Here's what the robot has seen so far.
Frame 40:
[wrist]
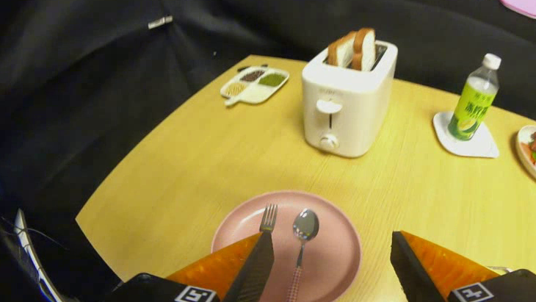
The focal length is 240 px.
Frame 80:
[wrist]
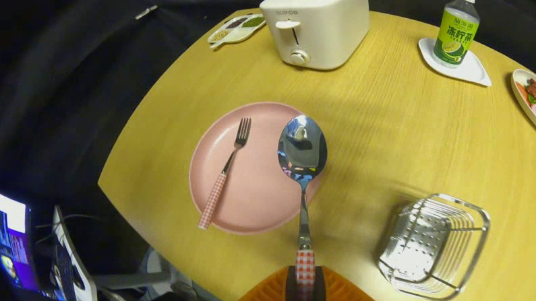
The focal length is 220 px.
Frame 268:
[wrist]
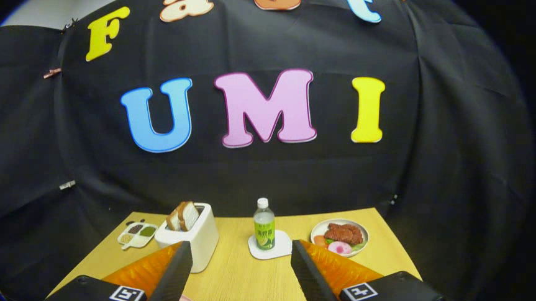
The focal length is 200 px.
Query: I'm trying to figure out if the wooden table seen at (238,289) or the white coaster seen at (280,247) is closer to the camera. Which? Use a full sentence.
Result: Of the wooden table seen at (238,289) and the white coaster seen at (280,247), nearest the camera position is the wooden table.
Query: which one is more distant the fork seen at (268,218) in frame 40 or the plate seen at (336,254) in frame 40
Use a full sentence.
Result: Between the fork seen at (268,218) in frame 40 and the plate seen at (336,254) in frame 40, the more distant from the lens is the fork.
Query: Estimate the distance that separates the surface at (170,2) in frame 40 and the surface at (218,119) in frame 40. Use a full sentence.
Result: The segment joining the surface at (170,2) in frame 40 and the surface at (218,119) in frame 40 has a length of 70.3 cm.
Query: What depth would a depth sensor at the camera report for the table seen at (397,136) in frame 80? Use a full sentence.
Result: Relative to the camera, the table seen at (397,136) in frame 80 sits at a depth of 26.5 cm.
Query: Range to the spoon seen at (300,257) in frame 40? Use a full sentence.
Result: The z-distance from the camera to the spoon seen at (300,257) in frame 40 is 28.5 cm.
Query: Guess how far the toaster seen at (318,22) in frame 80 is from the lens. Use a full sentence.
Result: The z-distance from the camera to the toaster seen at (318,22) in frame 80 is 25.3 cm.
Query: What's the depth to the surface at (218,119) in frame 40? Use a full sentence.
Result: From where the picture was taken, the surface at (218,119) in frame 40 is about 56.7 cm away.
